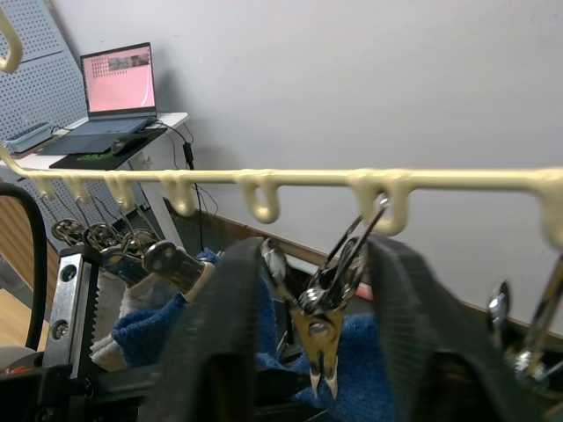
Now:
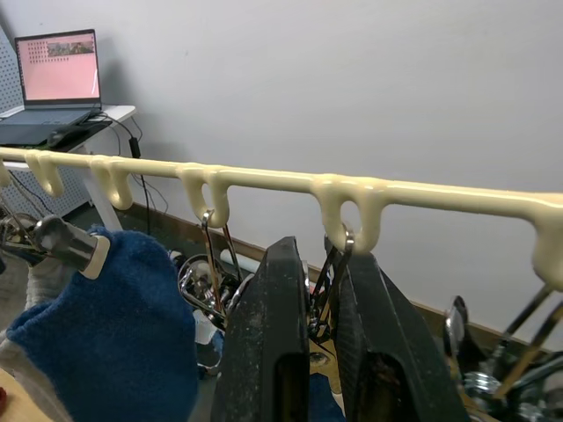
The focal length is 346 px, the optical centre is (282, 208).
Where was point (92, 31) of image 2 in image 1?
[148, 44]
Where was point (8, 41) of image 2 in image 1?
[73, 59]
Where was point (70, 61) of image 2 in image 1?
[128, 74]
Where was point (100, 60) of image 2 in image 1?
[155, 70]
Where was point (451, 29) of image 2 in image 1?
[515, 16]
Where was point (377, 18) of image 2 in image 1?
[432, 11]
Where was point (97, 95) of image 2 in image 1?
[152, 104]
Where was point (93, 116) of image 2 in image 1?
[150, 124]
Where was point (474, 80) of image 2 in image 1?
[542, 68]
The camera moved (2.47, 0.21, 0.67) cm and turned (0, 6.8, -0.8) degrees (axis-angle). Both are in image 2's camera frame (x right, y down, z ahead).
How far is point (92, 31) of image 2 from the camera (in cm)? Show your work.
Match in image 1: (148, 44)
Lens distortion: small
Corrected for the turn = (148, 44) rotated by (0, -6.8, 0.8) degrees = (101, 33)
Parallax in x = 101 - 92 = 9 px, too small to triangulate
Depth by eye ≈ 101.8 cm
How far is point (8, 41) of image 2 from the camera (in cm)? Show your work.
Match in image 1: (73, 59)
Lens distortion: small
Corrected for the turn = (73, 59) rotated by (0, -6.8, 0.8) degrees = (15, 43)
Parallax in x = 15 - 8 = 7 px, too small to triangulate
Depth by eye ≈ 126.2 cm
